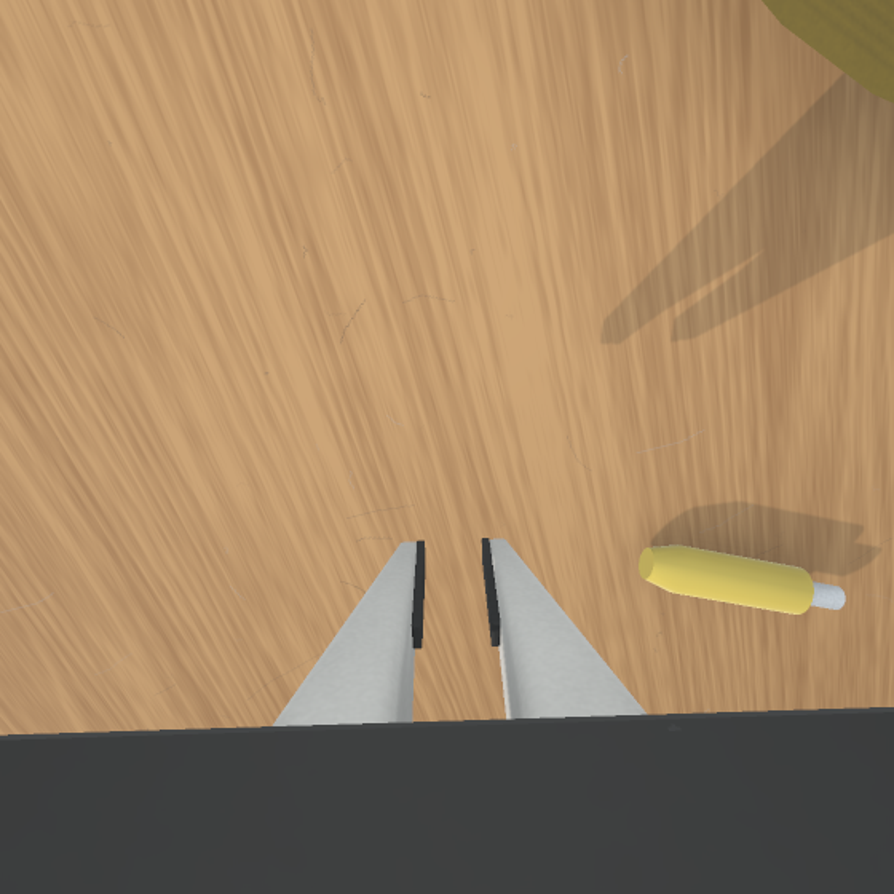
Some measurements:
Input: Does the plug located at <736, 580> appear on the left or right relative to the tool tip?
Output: The answer is right.
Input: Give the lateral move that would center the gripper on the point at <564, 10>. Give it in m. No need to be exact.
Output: Estimate: 0.02 m to the right.
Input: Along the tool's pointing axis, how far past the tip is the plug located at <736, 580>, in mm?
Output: Approximately 18 mm.
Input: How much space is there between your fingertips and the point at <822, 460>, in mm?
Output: I estimate 87 mm.
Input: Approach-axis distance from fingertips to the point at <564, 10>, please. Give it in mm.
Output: About 30 mm, forward only.
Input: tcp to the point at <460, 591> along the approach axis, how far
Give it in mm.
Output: Looks like 27 mm.
